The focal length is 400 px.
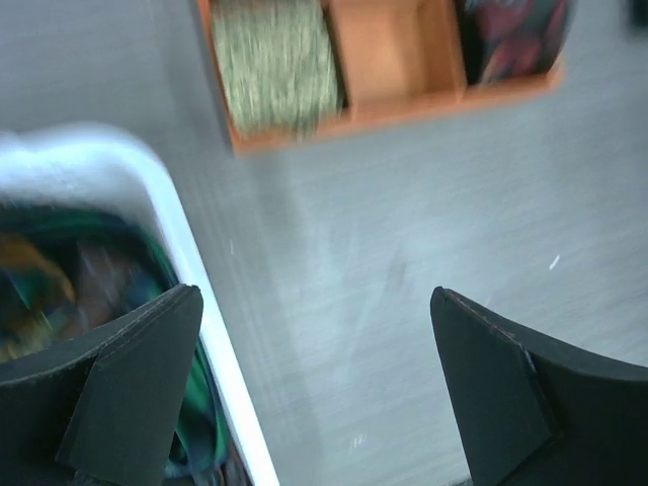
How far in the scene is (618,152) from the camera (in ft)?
1.279

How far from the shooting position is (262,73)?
0.239 metres

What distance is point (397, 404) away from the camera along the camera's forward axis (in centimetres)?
37.2

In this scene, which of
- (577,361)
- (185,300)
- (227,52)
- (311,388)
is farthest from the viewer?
(311,388)

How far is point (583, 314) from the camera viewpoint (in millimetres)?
405

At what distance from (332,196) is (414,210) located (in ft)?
0.248

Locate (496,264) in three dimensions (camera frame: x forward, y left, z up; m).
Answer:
(0.376, -0.163, -0.019)

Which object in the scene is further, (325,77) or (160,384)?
(325,77)

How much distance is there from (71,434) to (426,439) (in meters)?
0.377

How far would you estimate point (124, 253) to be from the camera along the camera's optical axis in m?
0.260

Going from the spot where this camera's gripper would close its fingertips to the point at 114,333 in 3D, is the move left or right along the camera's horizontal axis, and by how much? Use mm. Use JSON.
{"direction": "left", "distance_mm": 47}

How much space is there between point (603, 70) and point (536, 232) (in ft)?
0.547

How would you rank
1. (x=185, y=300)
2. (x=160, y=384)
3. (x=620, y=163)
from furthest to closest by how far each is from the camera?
(x=620, y=163) > (x=185, y=300) > (x=160, y=384)

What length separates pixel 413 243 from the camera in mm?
356

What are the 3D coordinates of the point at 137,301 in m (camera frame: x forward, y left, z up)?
(0.265, 0.126, -0.038)

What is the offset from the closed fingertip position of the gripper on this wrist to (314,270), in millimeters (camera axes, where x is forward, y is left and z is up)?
(190, 6, -4)

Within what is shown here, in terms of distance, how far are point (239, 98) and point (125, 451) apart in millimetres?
203

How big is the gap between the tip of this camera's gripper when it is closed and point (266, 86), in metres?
0.150

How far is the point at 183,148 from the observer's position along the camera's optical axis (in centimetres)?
30.6

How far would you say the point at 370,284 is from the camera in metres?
0.351

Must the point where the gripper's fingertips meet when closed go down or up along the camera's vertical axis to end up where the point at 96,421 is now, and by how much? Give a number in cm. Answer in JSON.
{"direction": "down", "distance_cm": 1.8}

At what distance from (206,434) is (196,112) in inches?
9.15

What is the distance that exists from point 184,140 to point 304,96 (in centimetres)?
11.3

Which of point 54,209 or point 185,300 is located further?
point 54,209

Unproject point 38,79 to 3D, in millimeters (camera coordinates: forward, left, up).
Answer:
(280, 204, 118)

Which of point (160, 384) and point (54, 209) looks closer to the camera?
point (160, 384)

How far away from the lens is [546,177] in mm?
376
